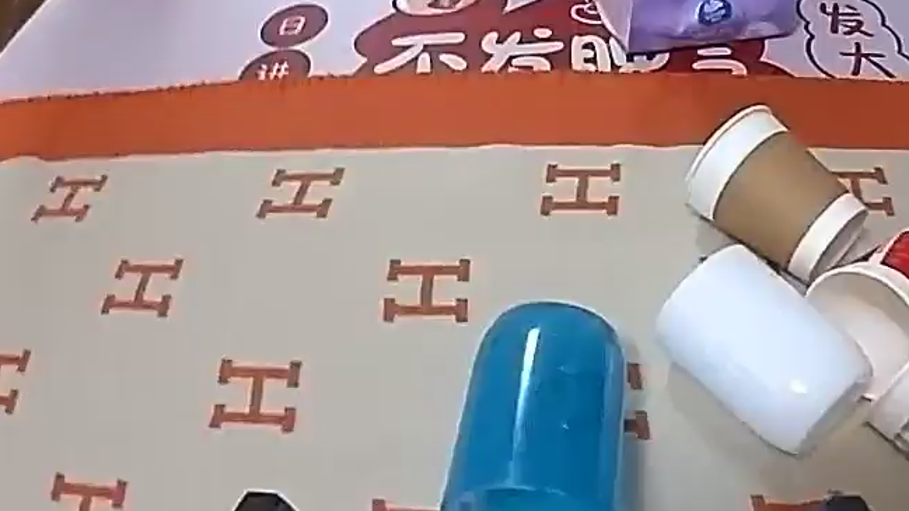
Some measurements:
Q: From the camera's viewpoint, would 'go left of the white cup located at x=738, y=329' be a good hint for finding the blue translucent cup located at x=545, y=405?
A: yes
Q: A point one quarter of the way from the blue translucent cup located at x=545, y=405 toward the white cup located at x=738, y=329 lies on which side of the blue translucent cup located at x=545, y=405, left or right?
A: right
